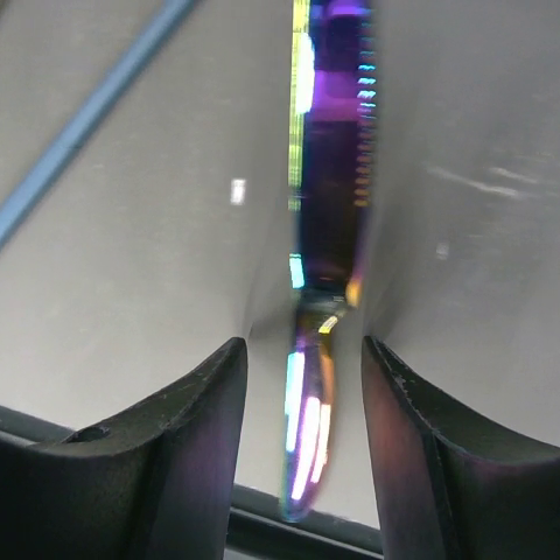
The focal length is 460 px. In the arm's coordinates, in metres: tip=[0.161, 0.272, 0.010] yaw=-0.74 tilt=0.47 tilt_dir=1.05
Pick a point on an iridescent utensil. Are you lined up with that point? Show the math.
Iridescent utensil: at (334, 92)
Spot straight below the gripper: (304, 341)
Gap right in the image ~ 0.008 m
Gap up in the image ~ 0.077 m
Image right, in the arm's axes = (cos(yaw), sin(yaw)) = (cos(-0.74), sin(-0.74)) = (0.738, -0.674)
Image up, in the arm's axes = (-sin(yaw), cos(yaw)) = (0.674, 0.738)
Move = gap right * image right + gap up * image up = 0.008 * (0.738, -0.674) + 0.077 * (0.674, 0.738) = (0.058, 0.051) m
Target = tip + move = (0.161, 0.272) + (0.058, 0.051) = (0.219, 0.323) m
Distance to move = sqrt(0.058**2 + 0.051**2) = 0.077 m
Lined up (within 0.02 m)? 0.077 >= 0.02, so no
